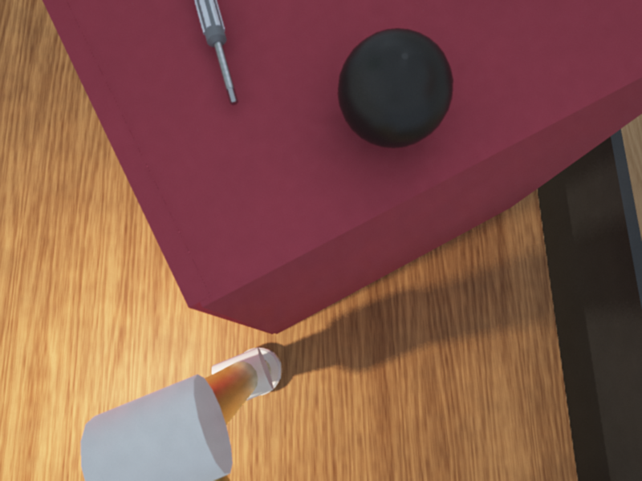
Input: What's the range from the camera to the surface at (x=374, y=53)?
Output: I'd estimate 25.1 centimeters.
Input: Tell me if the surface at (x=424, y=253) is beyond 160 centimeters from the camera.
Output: no
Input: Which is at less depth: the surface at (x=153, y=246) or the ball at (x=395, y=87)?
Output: It looks like the ball at (x=395, y=87) is nearer.
